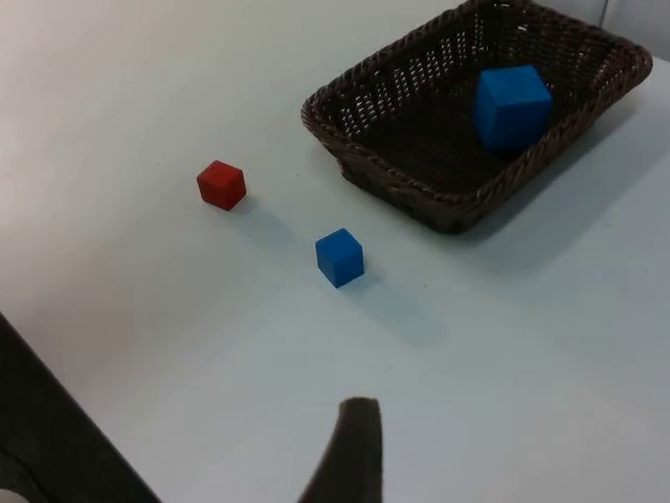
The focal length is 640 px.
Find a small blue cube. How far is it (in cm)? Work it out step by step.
Position in the image: (513, 102)
Endpoints: (512, 67), (512, 151)
Span in the image = 151 - 67 = 84 px
Real span ≈ 7.2 cm
Distance = focal length * real span / span in the image = 640 * 7.2 / 84 = 54.9 cm
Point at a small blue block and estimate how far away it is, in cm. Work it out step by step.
Position in the image: (338, 250)
Endpoints: (328, 235), (352, 279)
Span in the image = sqrt((352 - 328)^2 + (279 - 235)^2) = 50 px
Real span ≈ 3.9 cm
Distance = focal length * real span / span in the image = 640 * 3.9 / 50 = 49.9 cm
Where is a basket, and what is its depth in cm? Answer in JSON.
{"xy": [394, 121], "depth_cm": 61.7}
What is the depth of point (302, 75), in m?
0.697
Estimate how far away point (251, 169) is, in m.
0.599
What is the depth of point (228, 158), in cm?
61.1
